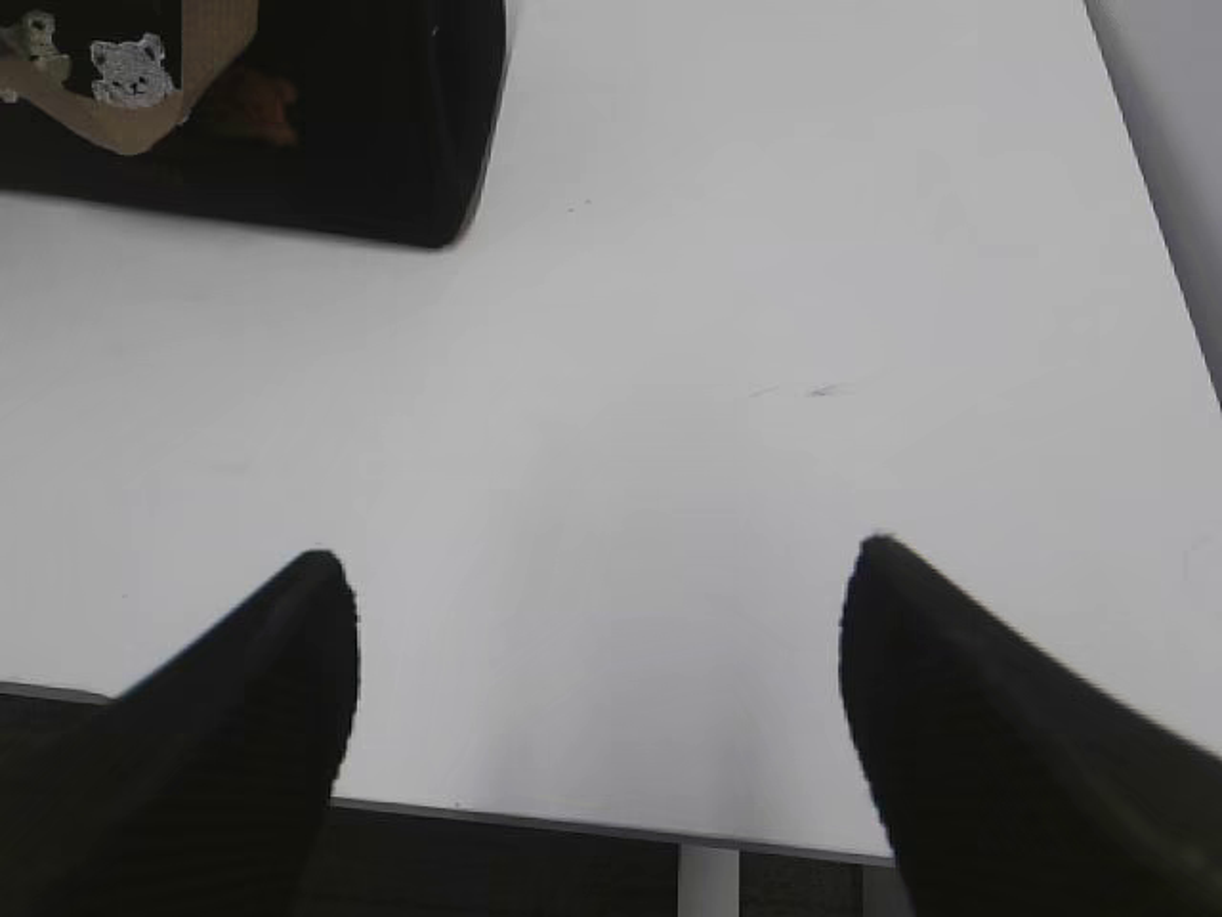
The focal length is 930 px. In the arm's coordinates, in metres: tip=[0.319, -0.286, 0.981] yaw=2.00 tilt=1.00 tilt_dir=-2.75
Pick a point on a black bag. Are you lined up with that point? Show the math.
Black bag: at (363, 115)
Going straight down, the gripper lands at: (555, 863)
Error right in the picture ≈ -0.080 m
Error up in the picture ≈ 0.249 m
Picture right, in the arm's axes = (cos(yaw), sin(yaw)) = (cos(2.00), sin(2.00)) = (-0.416, 0.909)
Picture up, in the arm's axes = (-sin(yaw), cos(yaw)) = (-0.909, -0.416)
Move = error right · picture right + error up · picture up = -0.080 · (-0.416, 0.909) + 0.249 · (-0.909, -0.416) = (-0.193, -0.176) m
Target = tip + move = (0.319, -0.286) + (-0.193, -0.176) = (0.126, -0.462) m
Length of the move = √((-0.193)² + (-0.176)²) = 0.261 m
Lined up (within 0.02 m)? 0.261 ≥ 0.02, so no
